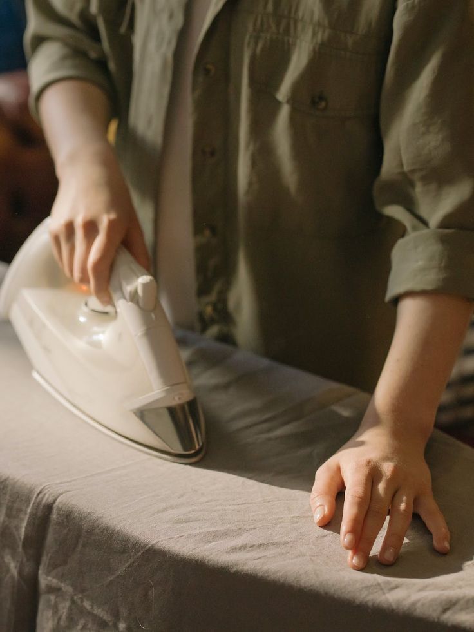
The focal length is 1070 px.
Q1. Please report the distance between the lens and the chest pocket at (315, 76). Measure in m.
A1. 1.199m

